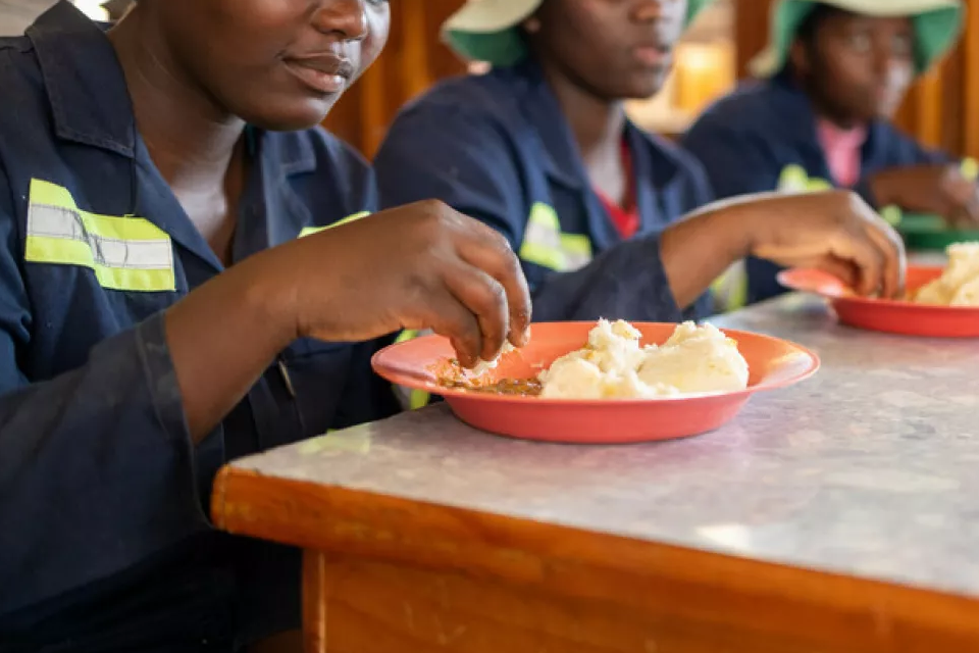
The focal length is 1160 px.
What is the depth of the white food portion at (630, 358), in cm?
87.9
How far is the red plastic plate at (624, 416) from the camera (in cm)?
84.2
